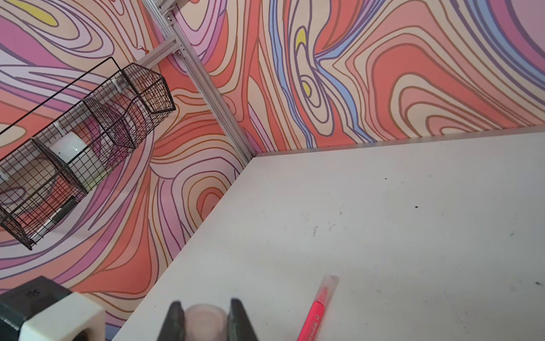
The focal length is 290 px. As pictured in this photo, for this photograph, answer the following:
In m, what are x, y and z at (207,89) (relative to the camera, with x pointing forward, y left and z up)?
(0.776, 0.186, 0.212)

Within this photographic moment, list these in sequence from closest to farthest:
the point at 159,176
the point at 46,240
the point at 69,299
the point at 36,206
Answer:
the point at 69,299, the point at 36,206, the point at 46,240, the point at 159,176

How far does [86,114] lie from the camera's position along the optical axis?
1.762 ft

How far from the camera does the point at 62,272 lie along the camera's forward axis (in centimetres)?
52.4

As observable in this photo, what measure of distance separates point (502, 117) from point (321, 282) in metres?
0.364

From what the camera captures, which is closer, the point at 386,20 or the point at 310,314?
the point at 310,314

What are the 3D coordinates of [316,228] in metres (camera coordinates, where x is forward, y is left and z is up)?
(0.521, -0.067, -0.090)

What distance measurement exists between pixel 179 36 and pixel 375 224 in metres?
0.613

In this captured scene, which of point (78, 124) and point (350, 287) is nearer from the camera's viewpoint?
point (350, 287)

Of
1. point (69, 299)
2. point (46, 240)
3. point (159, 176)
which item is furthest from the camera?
point (159, 176)

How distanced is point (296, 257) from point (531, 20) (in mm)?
419

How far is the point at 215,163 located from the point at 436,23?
1.819ft

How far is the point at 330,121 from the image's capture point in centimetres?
68.0

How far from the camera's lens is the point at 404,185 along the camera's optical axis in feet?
1.673

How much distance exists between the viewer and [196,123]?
770 millimetres

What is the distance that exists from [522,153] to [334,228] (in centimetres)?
25.2

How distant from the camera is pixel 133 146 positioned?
20.92 inches

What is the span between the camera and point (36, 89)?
0.481 meters

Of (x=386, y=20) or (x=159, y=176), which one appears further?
(x=159, y=176)

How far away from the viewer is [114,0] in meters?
0.601

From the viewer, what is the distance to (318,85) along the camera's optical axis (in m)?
0.638

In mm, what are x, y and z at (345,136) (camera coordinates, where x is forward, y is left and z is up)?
(687, -151, 73)

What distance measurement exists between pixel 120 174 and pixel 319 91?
1.583 feet
